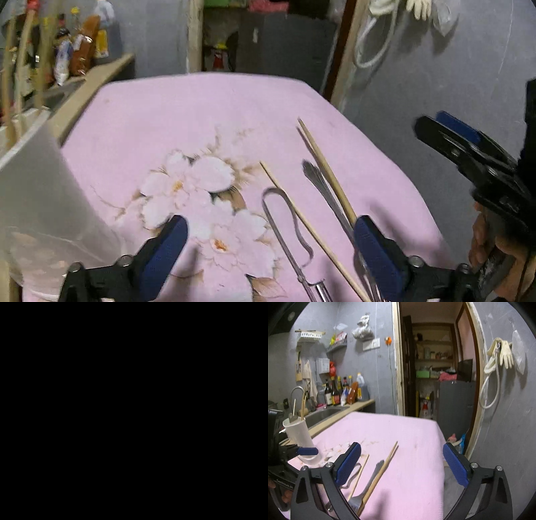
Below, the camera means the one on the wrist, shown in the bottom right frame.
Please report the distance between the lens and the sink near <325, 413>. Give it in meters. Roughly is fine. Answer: 0.75 m.
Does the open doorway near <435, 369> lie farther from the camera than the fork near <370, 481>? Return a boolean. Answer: True
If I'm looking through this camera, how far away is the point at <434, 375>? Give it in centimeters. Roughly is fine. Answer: 176 cm.
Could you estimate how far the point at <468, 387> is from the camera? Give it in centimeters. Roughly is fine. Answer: 95 cm.
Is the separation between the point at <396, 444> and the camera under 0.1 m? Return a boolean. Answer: False
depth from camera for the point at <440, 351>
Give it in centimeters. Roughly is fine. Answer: 165 cm.
